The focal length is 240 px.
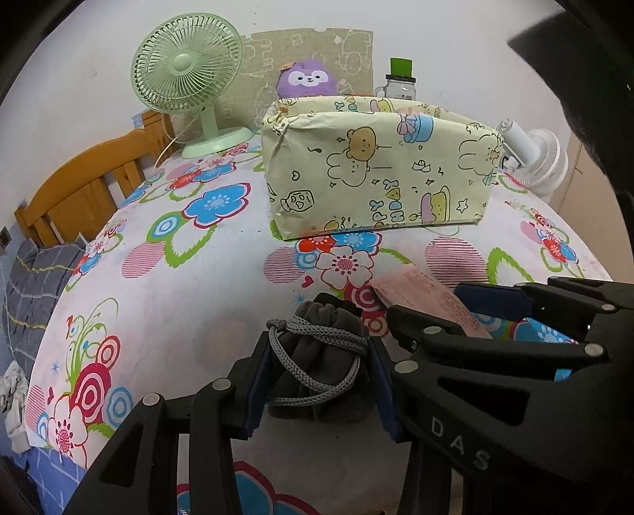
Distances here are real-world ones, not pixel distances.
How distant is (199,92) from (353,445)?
0.52 meters

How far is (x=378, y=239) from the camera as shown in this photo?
0.19m

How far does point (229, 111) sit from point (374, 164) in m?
0.57

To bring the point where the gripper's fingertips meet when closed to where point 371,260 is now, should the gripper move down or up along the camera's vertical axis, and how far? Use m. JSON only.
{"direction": "up", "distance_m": 0.046}

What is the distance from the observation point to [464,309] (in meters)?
0.13

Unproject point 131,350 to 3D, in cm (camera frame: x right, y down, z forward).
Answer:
(-13.2, 5.2, 12.9)

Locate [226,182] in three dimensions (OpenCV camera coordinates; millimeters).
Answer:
(-126, -127, 295)

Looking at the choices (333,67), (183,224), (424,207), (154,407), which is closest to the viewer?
(154,407)

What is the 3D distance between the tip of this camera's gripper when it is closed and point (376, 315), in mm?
39

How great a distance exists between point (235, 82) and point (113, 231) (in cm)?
48.5

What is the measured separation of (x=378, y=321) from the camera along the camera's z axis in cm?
14.0

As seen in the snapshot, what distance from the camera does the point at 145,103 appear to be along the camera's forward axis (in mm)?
278

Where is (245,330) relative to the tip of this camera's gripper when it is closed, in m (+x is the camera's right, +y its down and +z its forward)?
(-0.045, -0.002, 0.011)

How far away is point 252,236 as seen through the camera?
204 mm

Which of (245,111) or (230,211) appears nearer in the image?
(230,211)

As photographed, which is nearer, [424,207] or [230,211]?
[424,207]

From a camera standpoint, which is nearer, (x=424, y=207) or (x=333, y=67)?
(x=424, y=207)

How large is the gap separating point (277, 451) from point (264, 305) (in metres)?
0.09

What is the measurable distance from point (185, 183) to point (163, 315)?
0.26 meters

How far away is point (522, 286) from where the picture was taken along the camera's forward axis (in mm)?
100

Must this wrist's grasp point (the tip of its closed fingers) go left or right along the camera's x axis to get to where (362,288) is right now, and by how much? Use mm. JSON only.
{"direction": "right", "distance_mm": 28}

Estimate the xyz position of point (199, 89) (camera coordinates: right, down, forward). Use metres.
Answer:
(-0.213, -0.335, 0.299)

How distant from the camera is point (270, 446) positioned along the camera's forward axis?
0.10m

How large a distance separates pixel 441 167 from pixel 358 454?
192 millimetres

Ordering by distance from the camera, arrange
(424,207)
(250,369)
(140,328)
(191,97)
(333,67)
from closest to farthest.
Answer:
(250,369) → (140,328) → (424,207) → (191,97) → (333,67)

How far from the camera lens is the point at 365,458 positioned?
0.09 meters

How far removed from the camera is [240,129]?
1.550 ft
